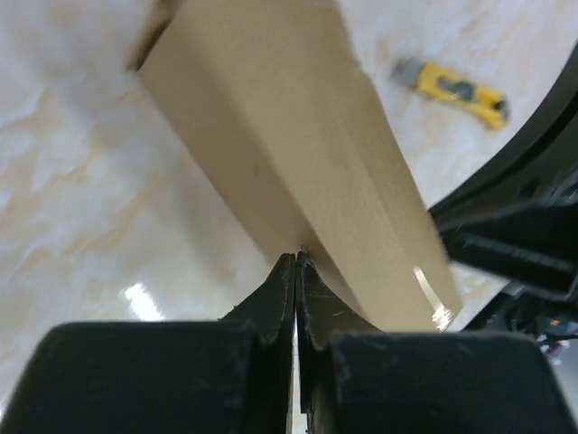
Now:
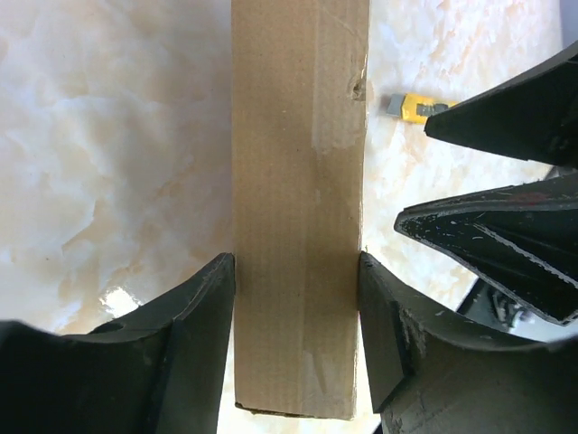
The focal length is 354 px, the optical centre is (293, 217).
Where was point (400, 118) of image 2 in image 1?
[416, 88]
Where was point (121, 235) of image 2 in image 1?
[70, 133]
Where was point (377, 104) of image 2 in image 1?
[392, 66]
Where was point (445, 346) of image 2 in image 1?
on the gripper
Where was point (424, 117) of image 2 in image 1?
[443, 95]
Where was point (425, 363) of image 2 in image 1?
on the gripper
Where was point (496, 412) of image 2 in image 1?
on the gripper
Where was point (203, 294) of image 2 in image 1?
on the gripper
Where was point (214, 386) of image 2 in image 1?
on the gripper
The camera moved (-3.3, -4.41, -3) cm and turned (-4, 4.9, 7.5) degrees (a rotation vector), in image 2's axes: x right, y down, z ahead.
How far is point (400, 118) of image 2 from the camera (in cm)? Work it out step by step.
Same point in image 1: (416, 88)
Lens distortion: small
Corrected for the turn = (416, 88) rotated by (4, -4.9, -7.5) degrees = (367, 49)
Disparity in y = 49 - 118 = -69 px
Pixels from centre = 49 - 217 = -168 px
Depth = (focal length * move down - pixels from centre * move ahead) / disparity = (354 * (-4.41) - (-168) * (-3)) / (-69) = (-1561.14 - 504) / (-69) = -2065.14 / (-69) = 29.9 cm
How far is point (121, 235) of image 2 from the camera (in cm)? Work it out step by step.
Same point in image 1: (70, 133)
Lens distortion: small
Corrected for the turn = (70, 133) rotated by (4, -4.9, -7.5) degrees = (9, 135)
Disparity in x = 9 - 121 = -112 px
Pixels from centre = 9 - 293 = -284 px
Depth = (focal length * move right - pixels from centre * move ahead) / disparity = (354 * (-3.3) - (-284) * (-3)) / (-112) = (-1168.2 - 852) / (-112) = -2020.2 / (-112) = 18.0 cm
